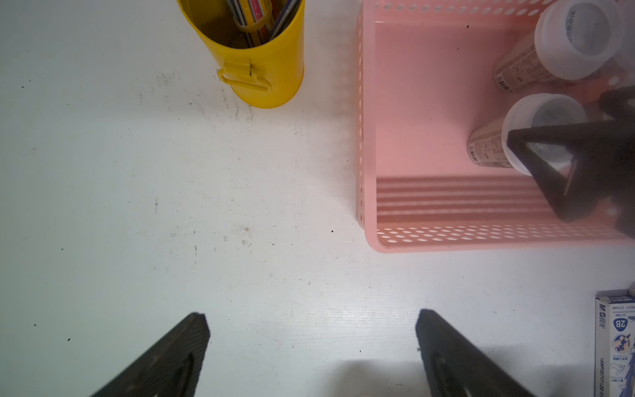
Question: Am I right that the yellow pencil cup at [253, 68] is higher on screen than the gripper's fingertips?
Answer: yes

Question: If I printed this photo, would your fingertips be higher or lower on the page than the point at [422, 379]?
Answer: higher

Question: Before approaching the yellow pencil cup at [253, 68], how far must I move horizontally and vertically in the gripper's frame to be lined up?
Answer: 4.6 cm left and 9.2 cm up

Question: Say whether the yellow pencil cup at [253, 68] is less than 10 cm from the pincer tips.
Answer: no

